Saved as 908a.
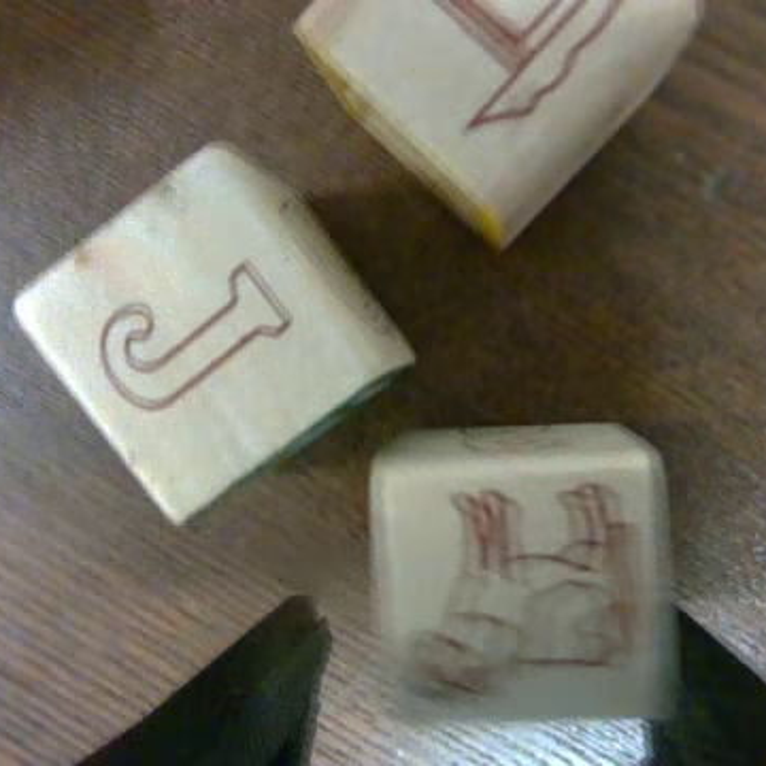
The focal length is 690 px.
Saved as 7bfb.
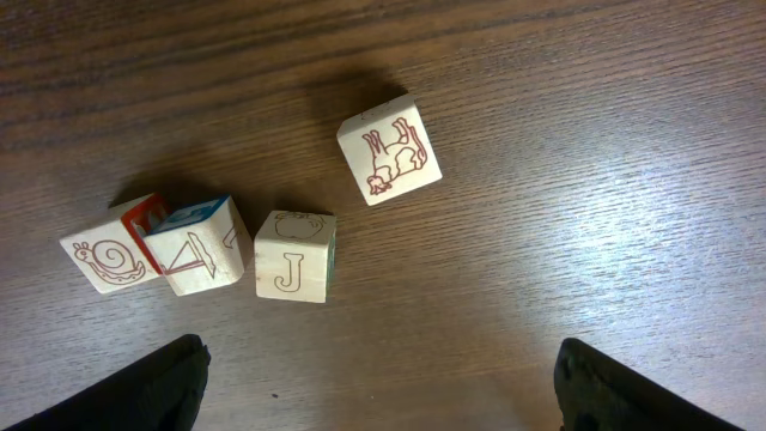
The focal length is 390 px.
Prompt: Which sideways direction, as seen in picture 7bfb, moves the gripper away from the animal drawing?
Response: Right.

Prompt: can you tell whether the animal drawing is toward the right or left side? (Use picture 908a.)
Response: Right.

